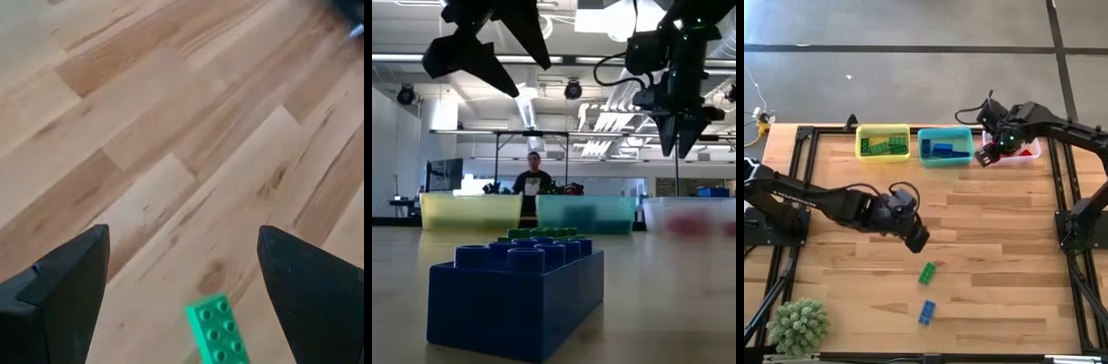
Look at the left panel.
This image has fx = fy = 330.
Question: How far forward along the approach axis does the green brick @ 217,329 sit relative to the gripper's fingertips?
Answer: 106 mm.

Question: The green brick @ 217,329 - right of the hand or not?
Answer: Yes.

